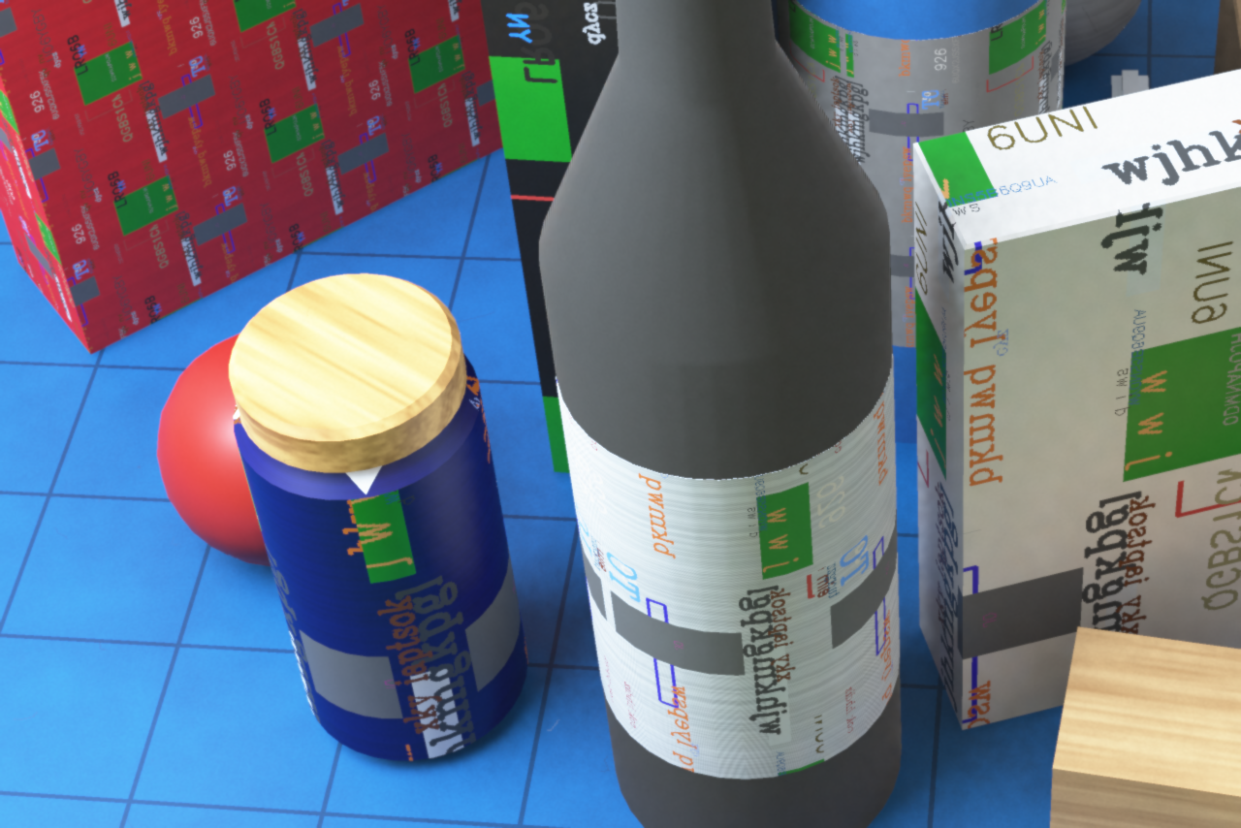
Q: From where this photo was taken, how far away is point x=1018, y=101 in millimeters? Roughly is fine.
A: 717 mm.
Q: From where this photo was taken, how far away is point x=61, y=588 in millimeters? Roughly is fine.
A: 792 mm.
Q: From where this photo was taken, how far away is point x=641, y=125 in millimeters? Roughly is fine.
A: 555 mm.
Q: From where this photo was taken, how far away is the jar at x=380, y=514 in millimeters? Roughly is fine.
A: 661 mm.
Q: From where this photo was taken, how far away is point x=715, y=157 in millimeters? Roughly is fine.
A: 553 mm.
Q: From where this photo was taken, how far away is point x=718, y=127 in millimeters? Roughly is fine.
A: 551 mm.
